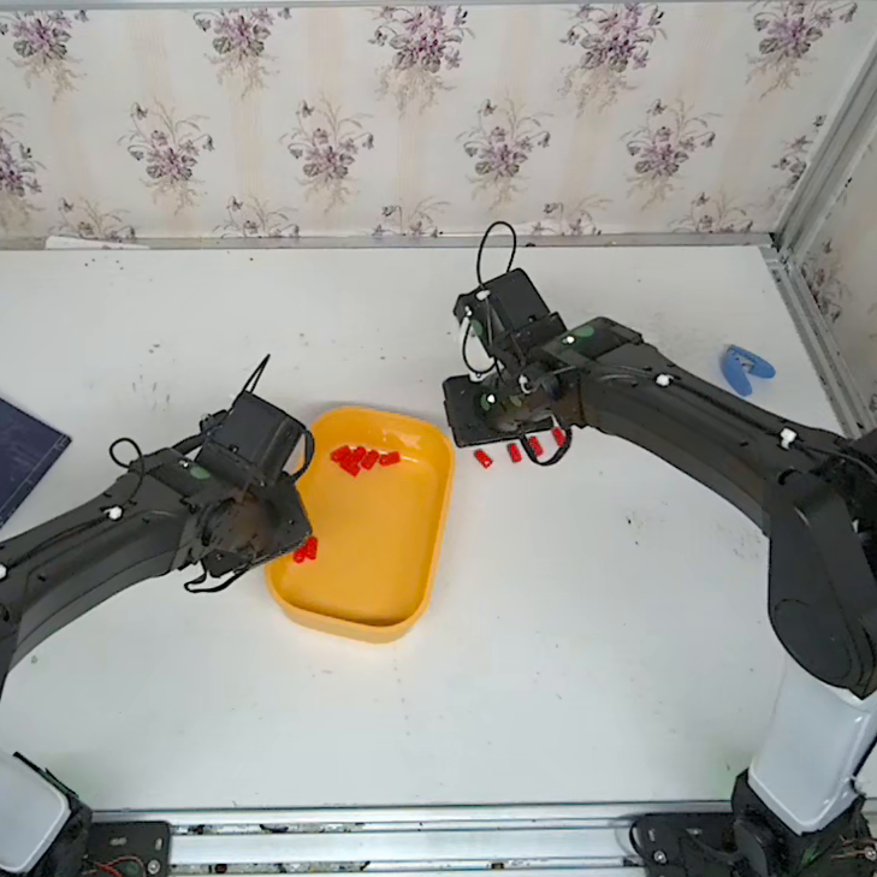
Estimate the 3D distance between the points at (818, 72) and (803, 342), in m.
0.339
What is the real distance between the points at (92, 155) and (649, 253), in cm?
77.7
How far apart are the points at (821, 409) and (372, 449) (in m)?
0.554
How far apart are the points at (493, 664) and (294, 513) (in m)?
0.257
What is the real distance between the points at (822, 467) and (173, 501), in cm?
41.2
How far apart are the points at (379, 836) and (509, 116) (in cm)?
82.7
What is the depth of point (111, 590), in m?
0.564
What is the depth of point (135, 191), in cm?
119.5
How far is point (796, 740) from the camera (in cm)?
60.1
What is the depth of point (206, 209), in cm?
122.8
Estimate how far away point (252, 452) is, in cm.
69.6
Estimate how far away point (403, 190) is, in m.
1.212
